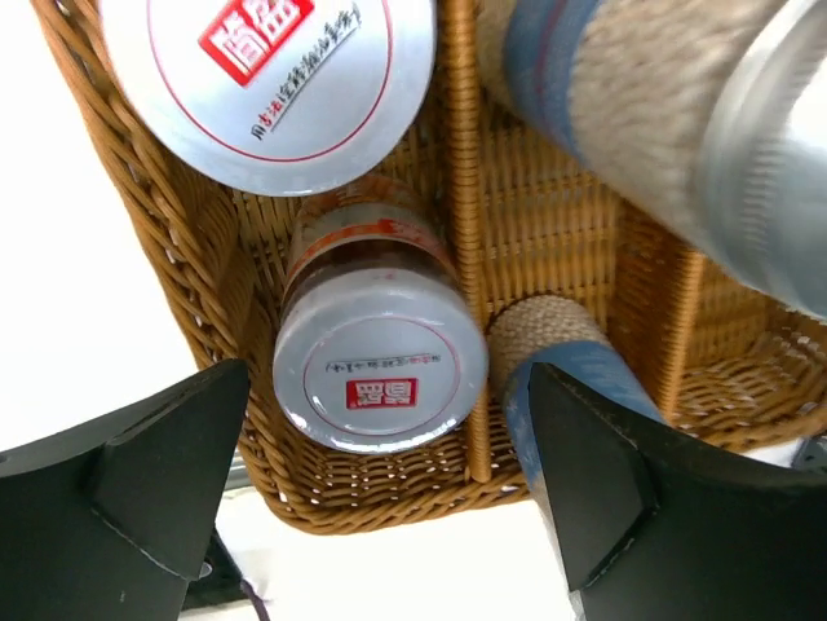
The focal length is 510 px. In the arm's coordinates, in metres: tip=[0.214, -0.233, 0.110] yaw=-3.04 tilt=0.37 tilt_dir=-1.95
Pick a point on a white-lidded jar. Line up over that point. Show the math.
White-lidded jar: pixel (282, 97)
Spot straight below the gripper: (385, 372)
Gap right in the image ≈ -0.019 m
Gap up in the image ≈ 0.076 m
Image right, in the arm's axes = (cos(yaw), sin(yaw)) = (cos(-3.04), sin(-3.04)) = (-0.995, -0.101)
Image up, in the arm's axes = (-sin(yaw), cos(yaw)) = (0.101, -0.995)
Move = gap right × image right + gap up × image up = -0.019 × (-0.995, -0.101) + 0.076 × (0.101, -0.995) = (0.027, -0.074) m
New position = tip + move = (0.214, -0.233) + (0.027, -0.074) = (0.241, -0.307) m
Distance to move = √(0.027² + (-0.074)²) = 0.079 m
Already lined up (within 0.02 m)? 0.079 ≥ 0.02, so no
